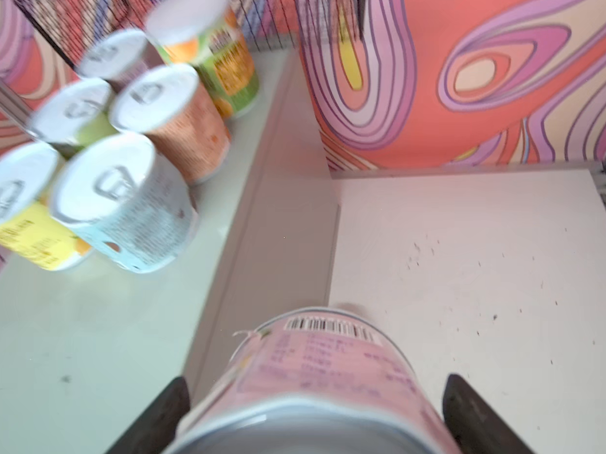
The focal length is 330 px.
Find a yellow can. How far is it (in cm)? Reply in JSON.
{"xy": [3, 203], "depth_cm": 23.4}
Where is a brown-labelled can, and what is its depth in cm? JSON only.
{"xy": [165, 107], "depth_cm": 24.8}
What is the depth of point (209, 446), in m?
0.065
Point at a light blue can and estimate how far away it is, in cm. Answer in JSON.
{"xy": [120, 197], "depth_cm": 20.6}
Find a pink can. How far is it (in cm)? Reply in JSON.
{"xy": [315, 420], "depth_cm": 6.3}
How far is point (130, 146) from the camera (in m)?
0.232
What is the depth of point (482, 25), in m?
0.477
